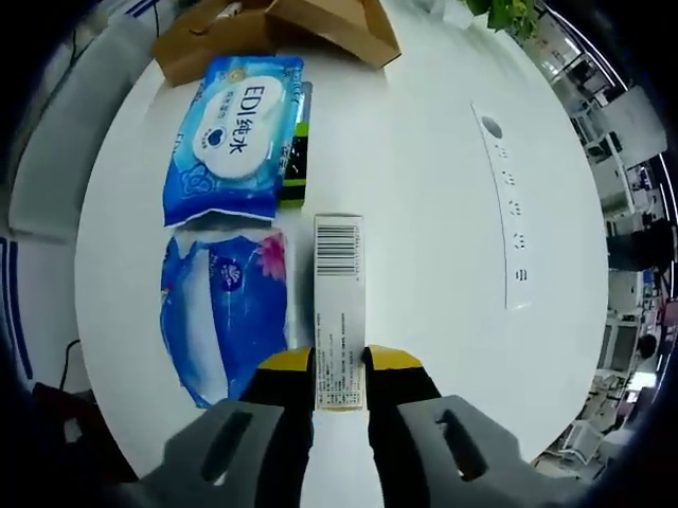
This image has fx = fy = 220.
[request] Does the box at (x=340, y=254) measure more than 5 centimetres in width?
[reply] No.
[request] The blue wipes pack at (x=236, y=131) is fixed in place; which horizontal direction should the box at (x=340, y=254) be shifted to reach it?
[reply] Left.
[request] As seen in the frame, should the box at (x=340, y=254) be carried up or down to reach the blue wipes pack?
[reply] Up.
